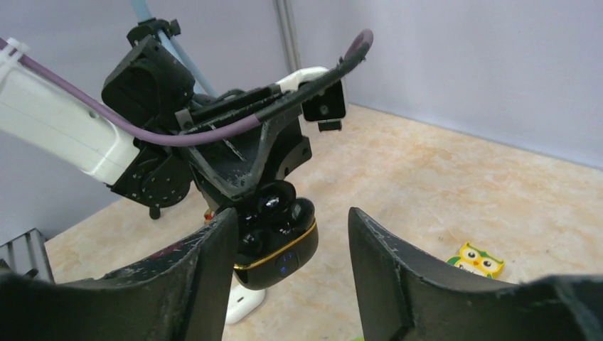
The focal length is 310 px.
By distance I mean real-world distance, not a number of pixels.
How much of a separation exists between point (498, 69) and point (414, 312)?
60.9 cm

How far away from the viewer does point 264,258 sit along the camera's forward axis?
0.161 metres

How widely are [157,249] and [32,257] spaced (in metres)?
0.249

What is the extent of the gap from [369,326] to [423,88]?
0.651 metres

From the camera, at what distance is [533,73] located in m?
0.501

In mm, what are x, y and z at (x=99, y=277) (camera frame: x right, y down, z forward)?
(-325, 168, 487)

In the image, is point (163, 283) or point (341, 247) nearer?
point (163, 283)

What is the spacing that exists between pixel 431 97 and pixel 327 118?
18.06 inches

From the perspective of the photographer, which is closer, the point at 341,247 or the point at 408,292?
the point at 408,292

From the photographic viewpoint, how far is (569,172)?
486mm

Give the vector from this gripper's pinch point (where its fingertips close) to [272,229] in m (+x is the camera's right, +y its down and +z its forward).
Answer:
(-0.012, 0.011, 0.018)

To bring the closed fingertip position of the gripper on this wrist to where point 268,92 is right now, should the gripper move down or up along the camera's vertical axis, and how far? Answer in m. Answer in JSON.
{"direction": "up", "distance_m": 0.087}

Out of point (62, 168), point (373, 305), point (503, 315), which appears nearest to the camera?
point (503, 315)

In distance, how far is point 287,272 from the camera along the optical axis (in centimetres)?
17.5

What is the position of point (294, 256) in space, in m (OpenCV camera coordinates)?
(-0.004, 0.047, 0.172)

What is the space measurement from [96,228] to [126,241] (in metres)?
0.096

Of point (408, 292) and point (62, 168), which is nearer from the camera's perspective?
point (408, 292)

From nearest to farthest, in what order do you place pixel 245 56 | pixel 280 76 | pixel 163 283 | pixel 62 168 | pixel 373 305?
pixel 163 283 → pixel 373 305 → pixel 62 168 → pixel 245 56 → pixel 280 76

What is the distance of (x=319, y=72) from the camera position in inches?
10.97

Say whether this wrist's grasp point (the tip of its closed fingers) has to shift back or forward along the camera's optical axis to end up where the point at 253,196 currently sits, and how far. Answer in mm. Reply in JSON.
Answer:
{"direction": "forward", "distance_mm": 27}

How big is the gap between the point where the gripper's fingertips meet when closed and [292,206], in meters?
0.025

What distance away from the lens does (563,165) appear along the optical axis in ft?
1.635

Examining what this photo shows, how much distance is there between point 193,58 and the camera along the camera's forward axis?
72.0cm

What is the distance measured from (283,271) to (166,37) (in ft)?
1.246

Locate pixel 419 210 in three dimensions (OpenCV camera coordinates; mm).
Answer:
(183, 59, 478)

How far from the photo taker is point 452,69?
1.959ft

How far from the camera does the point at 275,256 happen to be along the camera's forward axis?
6.44 inches
